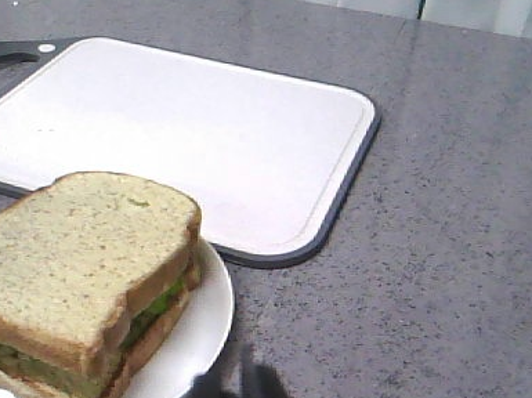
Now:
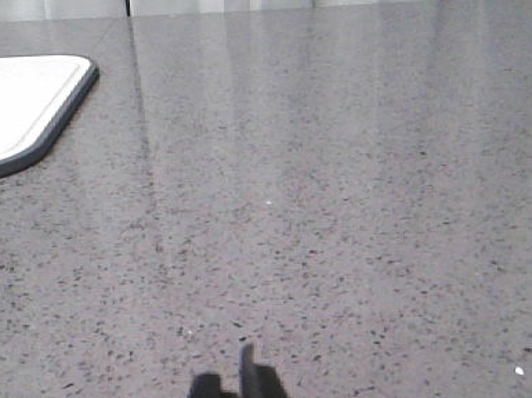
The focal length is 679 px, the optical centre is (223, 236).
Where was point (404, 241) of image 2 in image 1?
out of view
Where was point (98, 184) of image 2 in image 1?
[365, 306]
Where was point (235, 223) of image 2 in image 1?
out of view
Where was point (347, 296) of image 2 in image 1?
out of view
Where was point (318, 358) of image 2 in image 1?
out of view
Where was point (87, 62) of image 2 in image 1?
[372, 108]
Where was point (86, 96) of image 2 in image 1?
[364, 159]
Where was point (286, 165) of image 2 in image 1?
out of view
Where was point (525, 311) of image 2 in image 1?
out of view
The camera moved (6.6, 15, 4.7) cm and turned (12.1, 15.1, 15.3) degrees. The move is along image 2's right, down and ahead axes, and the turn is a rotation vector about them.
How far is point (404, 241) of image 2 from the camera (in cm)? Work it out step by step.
Match in image 1: out of view, so can't triangulate
Depth ≈ 29.8 cm
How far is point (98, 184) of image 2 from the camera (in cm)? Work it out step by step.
Match in image 1: (365, 306)
Lens distortion: small
Without the rotation = (365, 306) rotated by (-12.1, -15.1, -15.3) degrees = (221, 435)
Shift in y = 435 − 184 = 251 px
Pixels from centre = 435 − 236 = 199 px
Depth = (focal length × move down − pixels from centre × move ahead) ÷ shift = (679 × 15 − 199 × 4.7) ÷ 251 = (10185 − 935.3) ÷ 251 = 9249.7 ÷ 251 = 36.9 cm
